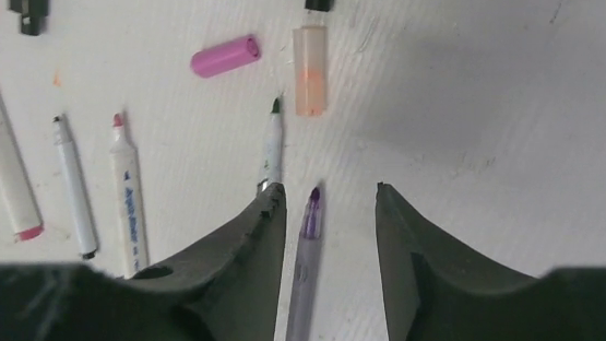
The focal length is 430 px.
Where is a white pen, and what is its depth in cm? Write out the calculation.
Location: (63, 141)
Opposite edges: (57, 116), (91, 257)
Span in the image = sqrt((91 - 57)**2 + (257 - 116)**2) = 145 px
True span ~ 8.5 cm
Distance = focal length * true span / span in the image = 430 * 8.5 / 145 = 25.2 cm
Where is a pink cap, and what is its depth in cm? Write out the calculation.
Location: (214, 61)
Opposite edges: (191, 68), (258, 46)
Span in the image = sqrt((258 - 191)**2 + (68 - 46)**2) = 71 px
True span ~ 3.3 cm
Distance = focal length * true span / span in the image = 430 * 3.3 / 71 = 20.0 cm
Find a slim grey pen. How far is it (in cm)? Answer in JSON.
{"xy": [308, 243], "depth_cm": 21.4}
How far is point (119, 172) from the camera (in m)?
0.224
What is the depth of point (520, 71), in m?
0.174
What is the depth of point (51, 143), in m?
0.242
